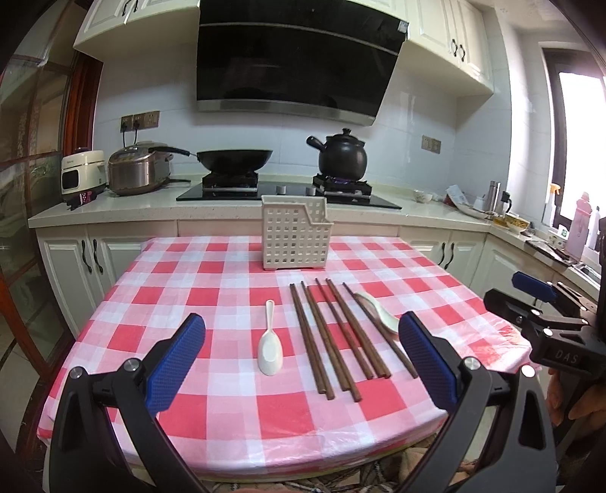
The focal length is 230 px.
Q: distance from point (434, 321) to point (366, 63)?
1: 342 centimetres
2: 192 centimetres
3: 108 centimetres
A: 3
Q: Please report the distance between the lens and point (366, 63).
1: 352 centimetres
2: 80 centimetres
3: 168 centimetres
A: 2
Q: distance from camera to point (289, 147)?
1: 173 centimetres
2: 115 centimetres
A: 2
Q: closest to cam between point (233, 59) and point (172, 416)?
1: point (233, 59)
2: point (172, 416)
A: 2
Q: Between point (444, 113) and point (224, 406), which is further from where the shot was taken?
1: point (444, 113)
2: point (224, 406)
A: 1
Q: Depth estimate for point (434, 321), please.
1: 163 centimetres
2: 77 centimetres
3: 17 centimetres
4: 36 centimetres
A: 4
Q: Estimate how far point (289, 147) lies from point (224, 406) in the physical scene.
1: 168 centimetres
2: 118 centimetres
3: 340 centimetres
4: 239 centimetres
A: 2
